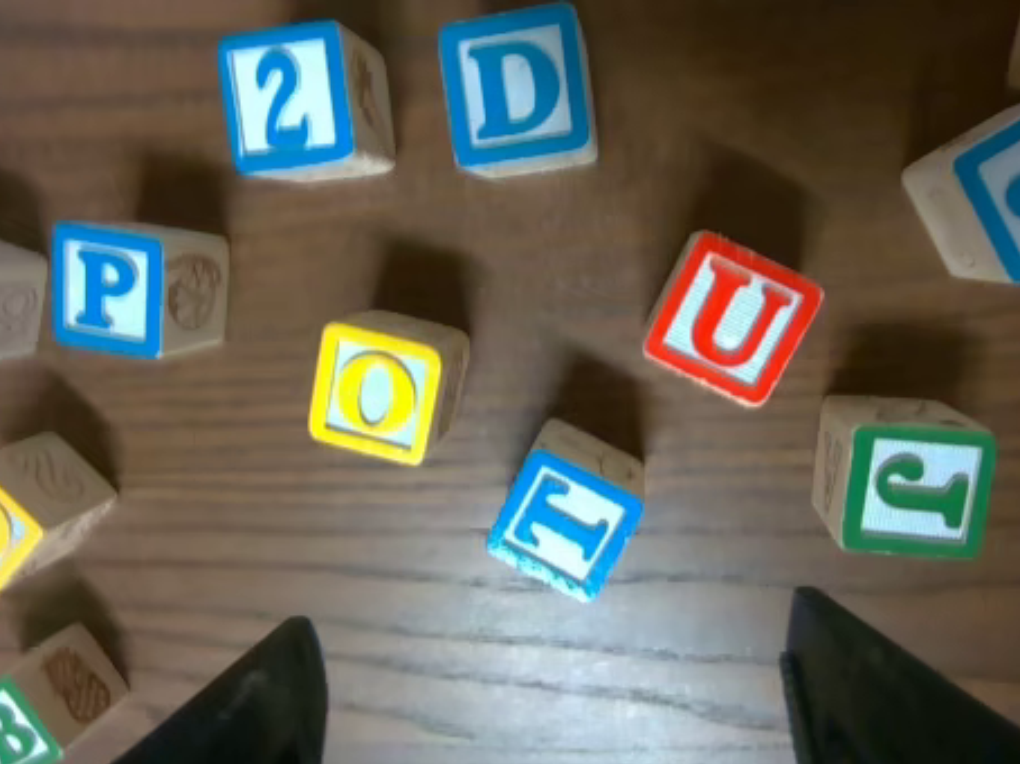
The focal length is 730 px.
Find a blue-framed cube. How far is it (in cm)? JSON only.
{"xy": [304, 75], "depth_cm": 16.0}
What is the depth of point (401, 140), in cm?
19.0
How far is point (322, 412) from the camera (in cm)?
17.7
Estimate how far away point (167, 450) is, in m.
0.220
